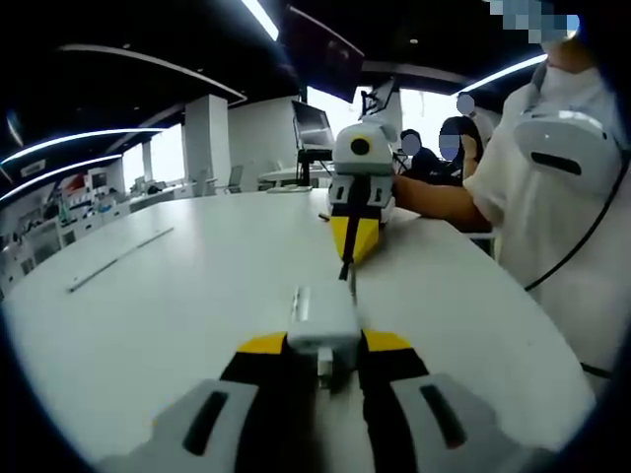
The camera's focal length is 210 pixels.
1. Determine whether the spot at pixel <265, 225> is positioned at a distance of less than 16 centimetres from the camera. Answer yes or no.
no
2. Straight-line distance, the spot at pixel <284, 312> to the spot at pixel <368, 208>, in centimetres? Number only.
14.1
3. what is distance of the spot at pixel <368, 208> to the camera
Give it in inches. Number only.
8.8
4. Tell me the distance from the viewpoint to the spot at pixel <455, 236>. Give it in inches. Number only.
10.5
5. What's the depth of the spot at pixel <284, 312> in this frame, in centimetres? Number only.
14.9
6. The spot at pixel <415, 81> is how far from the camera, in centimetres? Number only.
321.5
